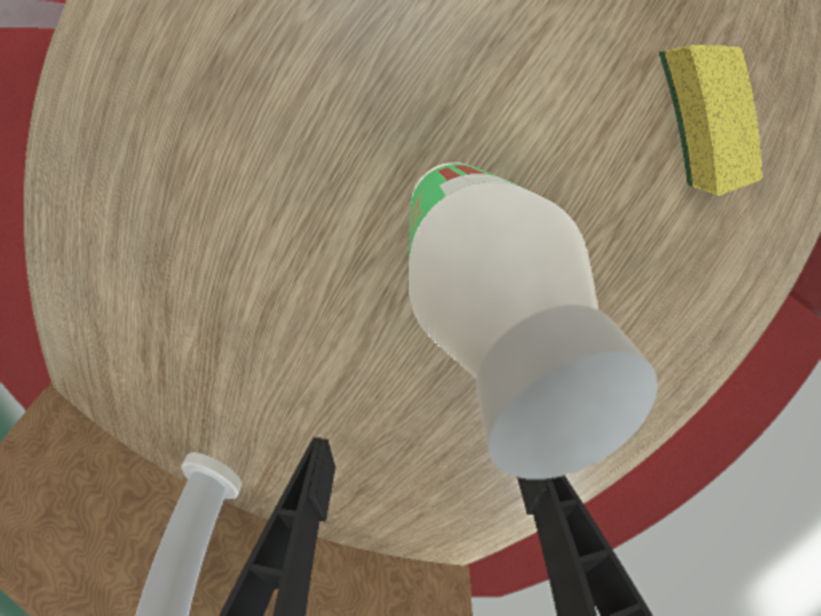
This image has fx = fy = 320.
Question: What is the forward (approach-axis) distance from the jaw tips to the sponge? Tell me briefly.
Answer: Roughly 9.8 centimeters.

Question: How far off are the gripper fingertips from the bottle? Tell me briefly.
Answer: 7.0 centimeters in a straight line.

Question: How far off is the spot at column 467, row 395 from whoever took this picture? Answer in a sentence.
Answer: It's roughly 27.1 centimeters from the lens.

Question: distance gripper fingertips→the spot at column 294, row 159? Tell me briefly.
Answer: Approximately 17.9 centimeters.

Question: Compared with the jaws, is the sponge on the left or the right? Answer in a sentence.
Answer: I'm going with right.

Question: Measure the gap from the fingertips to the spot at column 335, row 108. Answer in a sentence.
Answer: I'd put it at 18.5 centimeters.

